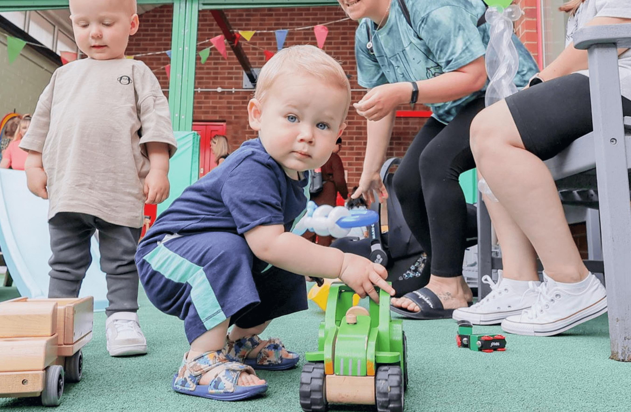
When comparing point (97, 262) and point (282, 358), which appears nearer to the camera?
point (282, 358)

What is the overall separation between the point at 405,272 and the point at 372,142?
2.04 ft

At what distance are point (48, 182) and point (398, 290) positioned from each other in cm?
152

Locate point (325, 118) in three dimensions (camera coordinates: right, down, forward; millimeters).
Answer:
(17, -166, 1068)

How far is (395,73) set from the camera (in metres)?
2.15

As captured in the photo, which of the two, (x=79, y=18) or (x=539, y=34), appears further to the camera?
(x=539, y=34)

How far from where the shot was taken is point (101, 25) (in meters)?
1.64

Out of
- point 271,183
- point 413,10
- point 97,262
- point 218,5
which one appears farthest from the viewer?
point 218,5

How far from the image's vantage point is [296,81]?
3.42 feet

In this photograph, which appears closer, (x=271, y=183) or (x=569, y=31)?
(x=271, y=183)

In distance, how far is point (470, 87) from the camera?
1868mm

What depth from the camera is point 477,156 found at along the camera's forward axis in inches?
62.7

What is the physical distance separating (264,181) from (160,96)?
32.2 inches

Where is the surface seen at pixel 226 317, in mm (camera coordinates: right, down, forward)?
(-164, 204, 1022)

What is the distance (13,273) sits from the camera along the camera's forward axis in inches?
97.1

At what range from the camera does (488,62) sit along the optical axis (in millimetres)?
1982

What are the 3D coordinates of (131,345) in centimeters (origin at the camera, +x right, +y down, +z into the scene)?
(-46, 35, 137)

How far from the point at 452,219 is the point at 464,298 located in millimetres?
310

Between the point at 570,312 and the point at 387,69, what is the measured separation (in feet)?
3.59

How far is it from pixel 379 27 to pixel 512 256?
36.1 inches

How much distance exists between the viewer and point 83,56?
28.2 ft

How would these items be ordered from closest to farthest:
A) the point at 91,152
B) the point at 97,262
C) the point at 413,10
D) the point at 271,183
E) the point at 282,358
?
the point at 271,183 → the point at 282,358 → the point at 91,152 → the point at 413,10 → the point at 97,262

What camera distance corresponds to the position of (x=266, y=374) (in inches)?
47.0
